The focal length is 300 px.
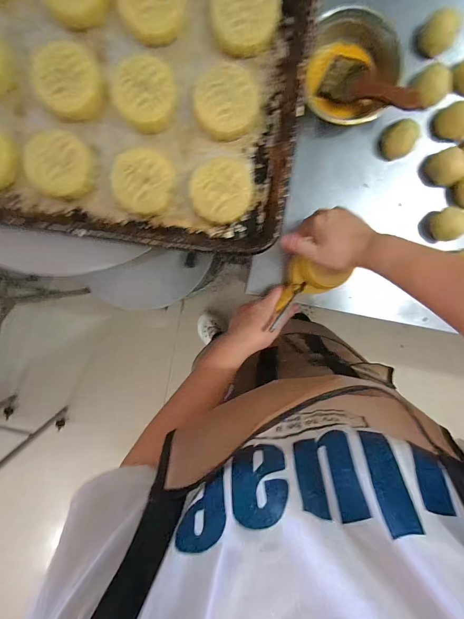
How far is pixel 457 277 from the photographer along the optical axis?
0.295m

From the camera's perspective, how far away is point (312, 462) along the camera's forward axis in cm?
22.9

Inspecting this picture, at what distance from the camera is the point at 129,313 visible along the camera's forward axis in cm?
145.7

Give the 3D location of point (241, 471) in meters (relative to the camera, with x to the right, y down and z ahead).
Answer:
(0.007, 0.124, 0.230)

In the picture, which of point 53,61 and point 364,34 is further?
point 364,34

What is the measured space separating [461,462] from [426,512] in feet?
0.155

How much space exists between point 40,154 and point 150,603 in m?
0.389

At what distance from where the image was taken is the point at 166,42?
0.320 meters

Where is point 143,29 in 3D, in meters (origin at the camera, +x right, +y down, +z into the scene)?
(-0.090, -0.285, 0.305)

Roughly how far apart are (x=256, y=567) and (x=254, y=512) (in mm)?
30

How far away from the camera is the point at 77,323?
1439mm

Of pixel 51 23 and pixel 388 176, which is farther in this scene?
pixel 388 176

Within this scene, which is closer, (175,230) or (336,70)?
(175,230)

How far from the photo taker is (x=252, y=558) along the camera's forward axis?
182 millimetres

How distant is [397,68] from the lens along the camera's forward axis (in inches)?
18.16

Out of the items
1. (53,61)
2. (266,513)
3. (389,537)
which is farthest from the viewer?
(53,61)

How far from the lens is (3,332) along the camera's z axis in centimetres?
124.9

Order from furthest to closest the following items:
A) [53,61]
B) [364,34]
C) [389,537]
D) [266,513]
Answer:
[364,34] → [53,61] → [266,513] → [389,537]

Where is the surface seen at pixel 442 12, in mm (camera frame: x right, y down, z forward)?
(325, -459, 464)

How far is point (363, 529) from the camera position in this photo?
0.578 ft

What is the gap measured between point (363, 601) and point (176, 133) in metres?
0.407

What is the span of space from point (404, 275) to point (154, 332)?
1293 mm

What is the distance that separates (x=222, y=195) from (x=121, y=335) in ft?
4.328
